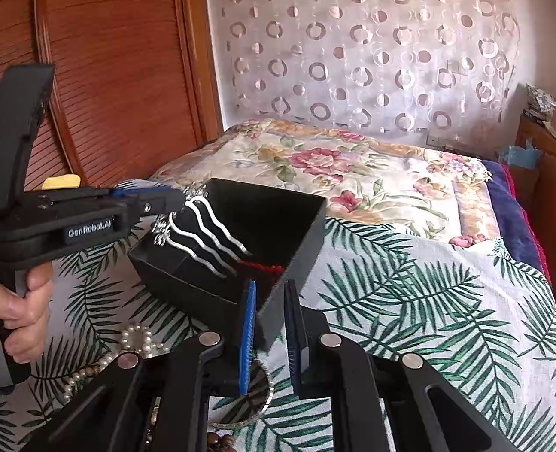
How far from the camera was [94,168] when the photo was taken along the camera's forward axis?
0.788m

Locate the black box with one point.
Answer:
[297,230]

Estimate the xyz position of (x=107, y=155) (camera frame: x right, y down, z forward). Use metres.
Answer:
(-0.650, -0.271, 0.836)

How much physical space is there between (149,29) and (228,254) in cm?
113.6

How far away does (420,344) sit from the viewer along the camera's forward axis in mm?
169

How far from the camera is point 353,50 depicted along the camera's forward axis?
4.931ft

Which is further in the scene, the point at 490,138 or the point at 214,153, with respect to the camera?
the point at 490,138

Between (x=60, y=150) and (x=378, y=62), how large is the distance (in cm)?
189.6

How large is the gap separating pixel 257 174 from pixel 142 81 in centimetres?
64.4

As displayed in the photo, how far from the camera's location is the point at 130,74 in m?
0.813

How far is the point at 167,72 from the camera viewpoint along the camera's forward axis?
3.215 feet

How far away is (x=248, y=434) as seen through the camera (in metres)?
0.131

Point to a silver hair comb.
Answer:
(207,239)

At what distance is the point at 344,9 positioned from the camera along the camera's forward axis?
132.9 centimetres

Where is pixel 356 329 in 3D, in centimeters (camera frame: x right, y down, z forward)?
(6.1, 8.0, 18.8)

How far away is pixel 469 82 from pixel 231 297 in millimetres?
2008

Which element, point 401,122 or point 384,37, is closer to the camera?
point 384,37

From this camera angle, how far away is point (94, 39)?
59.1cm
